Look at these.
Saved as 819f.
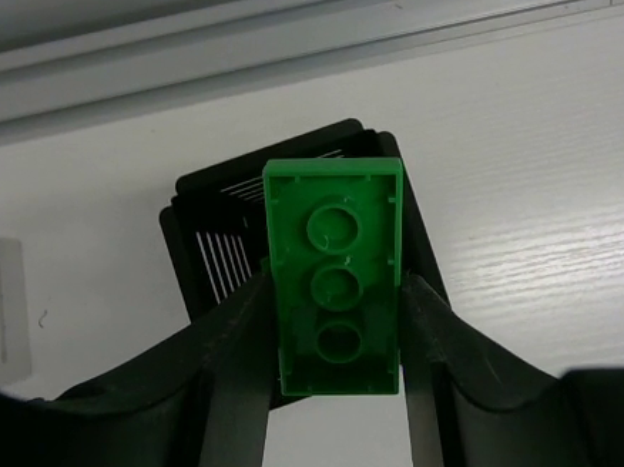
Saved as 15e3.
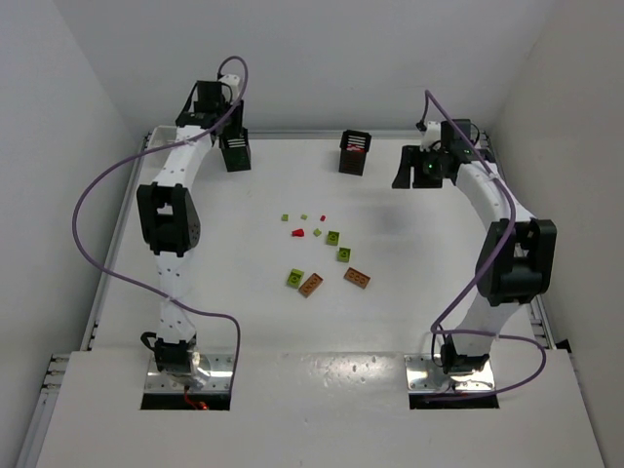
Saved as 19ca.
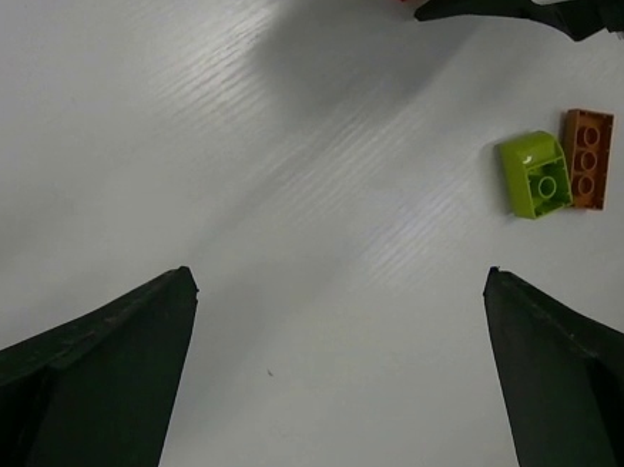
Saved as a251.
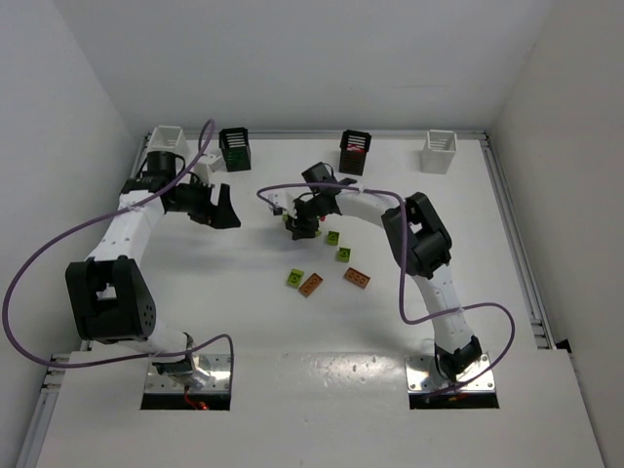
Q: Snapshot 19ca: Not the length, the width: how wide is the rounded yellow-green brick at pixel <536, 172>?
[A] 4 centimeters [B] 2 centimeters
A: [A] 4 centimeters
